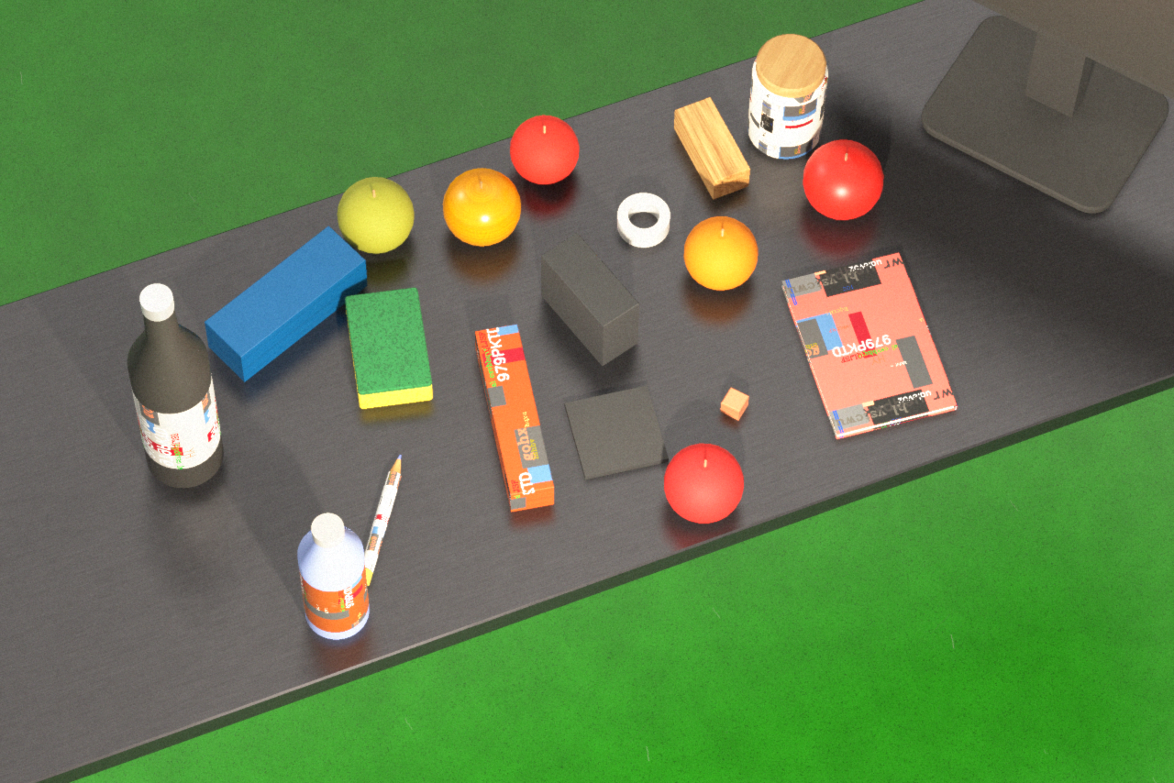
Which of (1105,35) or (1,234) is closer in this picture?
(1105,35)

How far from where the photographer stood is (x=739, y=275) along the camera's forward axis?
3.655 m

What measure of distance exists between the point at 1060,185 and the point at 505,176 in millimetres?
568

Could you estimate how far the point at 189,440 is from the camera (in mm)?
3502

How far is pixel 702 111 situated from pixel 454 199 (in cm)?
28.2

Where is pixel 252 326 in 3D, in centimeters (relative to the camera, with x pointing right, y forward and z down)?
(-32.9, 361.2, -6.4)

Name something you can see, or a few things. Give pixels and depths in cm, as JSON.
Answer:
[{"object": "block", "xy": [286, 303], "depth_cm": 362.5}, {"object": "bottle", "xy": [333, 578], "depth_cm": 339.5}]

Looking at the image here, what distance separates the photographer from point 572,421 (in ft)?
11.855

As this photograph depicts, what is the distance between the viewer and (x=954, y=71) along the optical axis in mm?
3816

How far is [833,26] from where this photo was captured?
4.703 metres

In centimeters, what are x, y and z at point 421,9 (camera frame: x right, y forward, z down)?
(-21.3, 471.0, -49.0)

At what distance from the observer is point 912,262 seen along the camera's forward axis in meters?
3.714

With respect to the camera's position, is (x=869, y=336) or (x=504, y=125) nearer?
(x=869, y=336)

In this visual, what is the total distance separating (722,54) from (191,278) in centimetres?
118.0

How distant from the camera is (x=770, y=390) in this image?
3.641m

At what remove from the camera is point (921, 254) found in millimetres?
3719

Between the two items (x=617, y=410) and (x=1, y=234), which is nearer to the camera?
(x=617, y=410)

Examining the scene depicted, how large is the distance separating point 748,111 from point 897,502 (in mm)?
762
